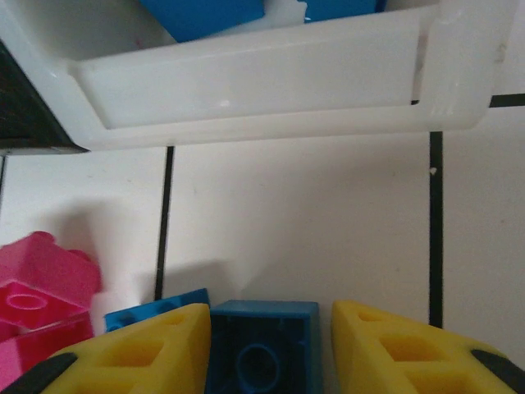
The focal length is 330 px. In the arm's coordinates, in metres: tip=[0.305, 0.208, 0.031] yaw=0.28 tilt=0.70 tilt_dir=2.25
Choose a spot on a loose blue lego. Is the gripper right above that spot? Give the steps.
Loose blue lego: at (262, 349)
Where the gripper would land: (270, 319)
Gap right in the picture ≈ -0.005 m
Gap up in the picture ≈ -0.009 m
Picture right, in the arm's axes = (cos(yaw), sin(yaw)) = (cos(0.28), sin(0.28)) = (0.961, 0.276)
Picture up, in the arm's axes = (-sin(yaw), cos(yaw)) = (-0.276, 0.961)
Move = gap right · picture right + gap up · picture up = -0.005 · (0.961, 0.276) + (-0.009) · (-0.276, 0.961) = (-0.002, -0.010) m
Target = tip + move = (0.305, 0.208) + (-0.002, -0.010) = (0.303, 0.198) m
Length of the move = √((-0.002)² + (-0.010)²) = 0.010 m
Lined up (within 0.02 m)? 0.010 < 0.02, so yes
